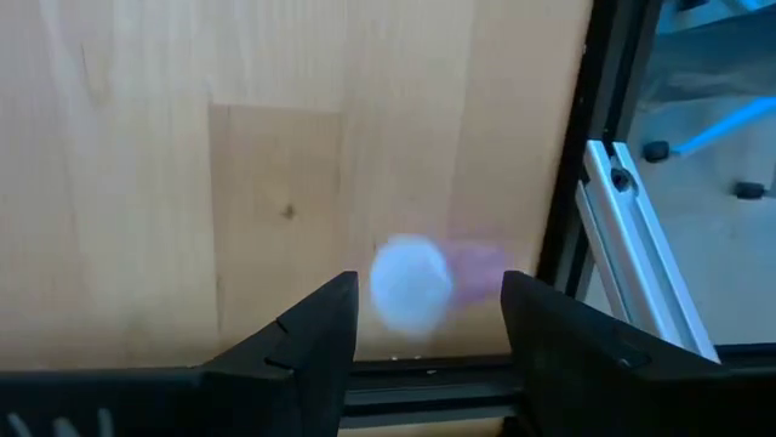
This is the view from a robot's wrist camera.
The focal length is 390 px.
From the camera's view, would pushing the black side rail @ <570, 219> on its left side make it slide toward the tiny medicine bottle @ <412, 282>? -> no
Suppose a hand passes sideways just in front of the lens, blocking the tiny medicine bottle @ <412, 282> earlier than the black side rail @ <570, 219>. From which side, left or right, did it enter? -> left
